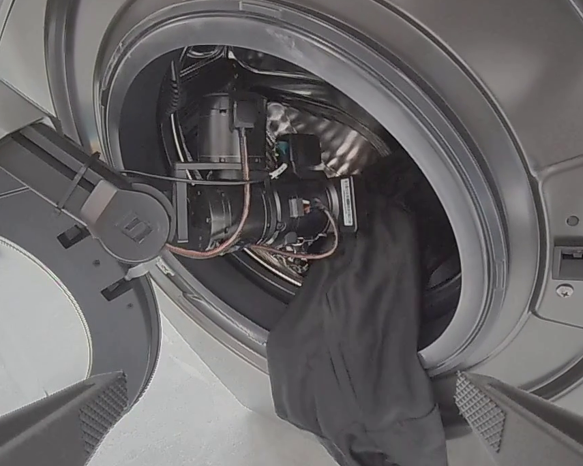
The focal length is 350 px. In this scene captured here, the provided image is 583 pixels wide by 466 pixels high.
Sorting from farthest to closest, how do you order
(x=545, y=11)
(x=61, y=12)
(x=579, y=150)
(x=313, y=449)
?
(x=313, y=449) → (x=61, y=12) → (x=579, y=150) → (x=545, y=11)

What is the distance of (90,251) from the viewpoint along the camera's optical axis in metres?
0.33

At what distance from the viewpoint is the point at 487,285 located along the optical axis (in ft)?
0.55

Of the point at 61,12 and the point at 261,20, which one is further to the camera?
the point at 61,12

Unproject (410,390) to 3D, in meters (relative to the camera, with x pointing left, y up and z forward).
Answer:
(-0.089, -0.119, 0.250)

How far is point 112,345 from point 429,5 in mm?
439

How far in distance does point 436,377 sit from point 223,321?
242 millimetres

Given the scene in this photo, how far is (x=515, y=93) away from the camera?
0.353 ft

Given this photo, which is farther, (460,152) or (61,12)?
(61,12)

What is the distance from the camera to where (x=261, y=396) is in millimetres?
531

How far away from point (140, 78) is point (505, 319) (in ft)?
0.87

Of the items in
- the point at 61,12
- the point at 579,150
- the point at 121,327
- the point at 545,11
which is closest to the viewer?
the point at 545,11

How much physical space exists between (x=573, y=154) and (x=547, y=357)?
0.426 ft

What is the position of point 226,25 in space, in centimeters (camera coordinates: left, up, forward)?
(2.9, 9.3, 14.2)

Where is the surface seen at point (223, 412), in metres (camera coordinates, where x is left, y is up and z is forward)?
(0.135, -0.368, 0.679)

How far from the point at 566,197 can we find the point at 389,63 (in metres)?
0.09

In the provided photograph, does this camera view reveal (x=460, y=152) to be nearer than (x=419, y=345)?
Yes

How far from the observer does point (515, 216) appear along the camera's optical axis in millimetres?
139

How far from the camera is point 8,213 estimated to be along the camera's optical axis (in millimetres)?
289

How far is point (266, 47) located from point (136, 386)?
1.449ft

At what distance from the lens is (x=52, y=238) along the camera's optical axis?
314mm

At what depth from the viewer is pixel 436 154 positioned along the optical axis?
13.5 cm

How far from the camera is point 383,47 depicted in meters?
0.12
